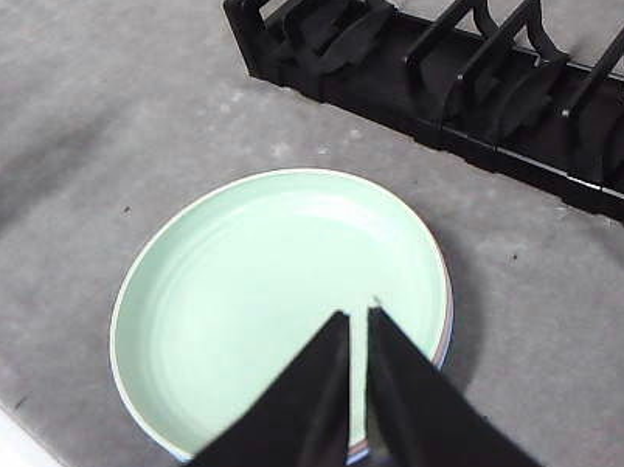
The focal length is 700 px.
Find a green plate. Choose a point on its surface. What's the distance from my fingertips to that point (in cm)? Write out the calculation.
Where the fingertips would meet: at (361, 333), depth ≈ 12.3 cm
Green plate: at (241, 276), depth ≈ 47.3 cm
Forward = object depth - fingertip depth = 47.3 - 12.3 = 35.0 cm
Right of the fingertips ≈ -7.8 cm
Down from the fingertips ≈ 4.6 cm
Total distance = √(forward² + right² + down²) = √(35.0² + (-7.8)² + 4.6²) = 36.2 cm
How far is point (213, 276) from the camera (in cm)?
47.3
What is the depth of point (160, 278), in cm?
45.9
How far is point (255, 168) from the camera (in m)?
0.556
